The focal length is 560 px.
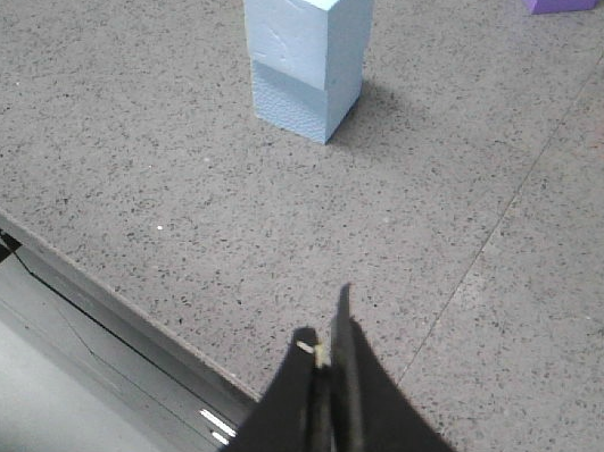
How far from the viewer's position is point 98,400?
1.159 metres

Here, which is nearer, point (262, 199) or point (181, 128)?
point (262, 199)

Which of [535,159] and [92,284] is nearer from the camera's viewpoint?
[92,284]

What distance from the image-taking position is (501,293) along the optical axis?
0.342 meters

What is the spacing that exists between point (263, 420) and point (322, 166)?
0.325m

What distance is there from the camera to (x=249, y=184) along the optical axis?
387mm

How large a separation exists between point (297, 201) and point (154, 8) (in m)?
0.246

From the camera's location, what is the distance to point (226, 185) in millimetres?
386

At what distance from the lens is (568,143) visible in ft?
1.358

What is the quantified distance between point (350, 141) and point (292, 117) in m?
0.046

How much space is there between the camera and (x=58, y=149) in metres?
0.402

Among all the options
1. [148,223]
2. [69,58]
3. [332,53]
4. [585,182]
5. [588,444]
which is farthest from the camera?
[69,58]

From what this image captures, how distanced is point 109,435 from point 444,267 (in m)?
0.978

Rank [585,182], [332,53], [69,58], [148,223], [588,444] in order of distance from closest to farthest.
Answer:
1. [588,444]
2. [332,53]
3. [148,223]
4. [585,182]
5. [69,58]

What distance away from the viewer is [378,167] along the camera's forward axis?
15.65 inches

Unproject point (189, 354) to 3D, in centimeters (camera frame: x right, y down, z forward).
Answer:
(-6.4, 7.4, 32.5)

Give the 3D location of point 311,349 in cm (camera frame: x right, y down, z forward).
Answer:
(0.2, 2.2, 10.1)

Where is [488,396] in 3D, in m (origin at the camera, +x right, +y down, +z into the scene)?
(0.102, 0.093, 0.307)

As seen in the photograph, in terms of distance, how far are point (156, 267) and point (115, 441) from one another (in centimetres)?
90.4

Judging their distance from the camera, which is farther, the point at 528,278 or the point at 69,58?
the point at 69,58

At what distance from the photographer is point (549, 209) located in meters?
0.379

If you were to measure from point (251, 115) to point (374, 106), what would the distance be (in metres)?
0.095

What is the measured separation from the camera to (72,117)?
0.420 m
